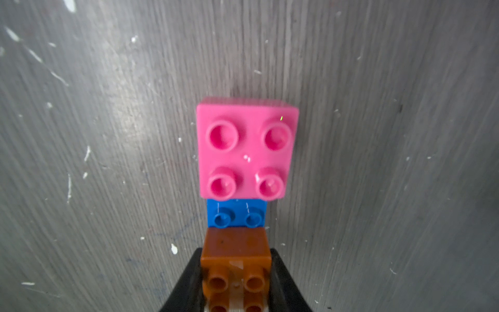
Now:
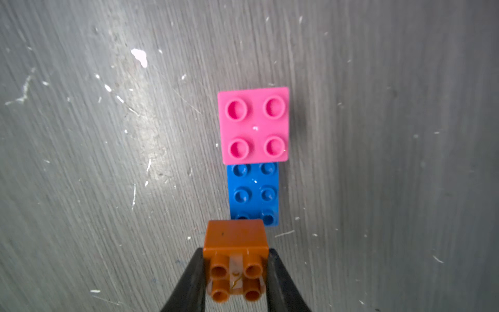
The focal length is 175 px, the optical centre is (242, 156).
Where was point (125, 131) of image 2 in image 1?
[49, 104]
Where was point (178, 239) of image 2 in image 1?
[130, 238]
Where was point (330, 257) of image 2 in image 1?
[295, 264]
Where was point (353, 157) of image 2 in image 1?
[338, 173]
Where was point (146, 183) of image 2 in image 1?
[84, 175]
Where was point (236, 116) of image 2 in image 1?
moved
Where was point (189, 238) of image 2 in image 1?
[142, 238]
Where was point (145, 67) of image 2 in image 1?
[73, 13]
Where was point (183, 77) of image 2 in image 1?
[134, 39]
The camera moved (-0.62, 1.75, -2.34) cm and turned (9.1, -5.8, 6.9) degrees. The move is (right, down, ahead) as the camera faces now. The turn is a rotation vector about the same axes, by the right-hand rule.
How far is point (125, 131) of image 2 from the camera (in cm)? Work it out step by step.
In image 1: (49, 104)
Lens distortion: small
With the camera's turn undone = (49, 104) rotated by (-9.1, 5.8, -6.9) degrees = (85, 156)
Parallax in x = 85 - 125 = -40 px
Pixels from centre = 85 - 242 = -157 px
Depth = (focal length * move right - pixels from centre * move ahead) / parallax = (175 * (-0.62) - (-157) * (-2.34)) / (-40) = (-108.5 - 367.38) / (-40) = -475.88 / (-40) = 11.9 cm
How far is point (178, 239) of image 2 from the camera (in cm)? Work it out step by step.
In image 1: (130, 238)
Lens distortion: small, but non-square pixels can throw off triangulation
Depth: about 13.9 cm
